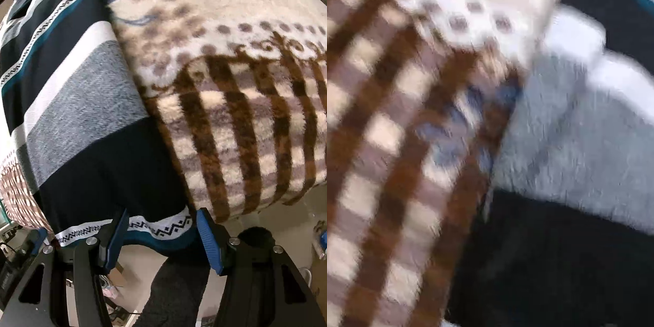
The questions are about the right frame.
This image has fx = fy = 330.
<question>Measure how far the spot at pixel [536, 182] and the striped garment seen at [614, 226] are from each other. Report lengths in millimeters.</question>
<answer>Close to 55 mm.</answer>
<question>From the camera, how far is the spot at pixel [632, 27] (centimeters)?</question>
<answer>20.4 cm or so.</answer>
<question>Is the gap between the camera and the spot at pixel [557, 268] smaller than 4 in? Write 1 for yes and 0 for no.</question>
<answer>0</answer>
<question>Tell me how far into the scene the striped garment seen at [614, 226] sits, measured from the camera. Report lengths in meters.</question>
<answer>It's 0.166 m away.</answer>
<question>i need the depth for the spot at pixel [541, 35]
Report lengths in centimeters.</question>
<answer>About 18.7 cm.</answer>
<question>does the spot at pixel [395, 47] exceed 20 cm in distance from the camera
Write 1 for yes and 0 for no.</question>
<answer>0</answer>
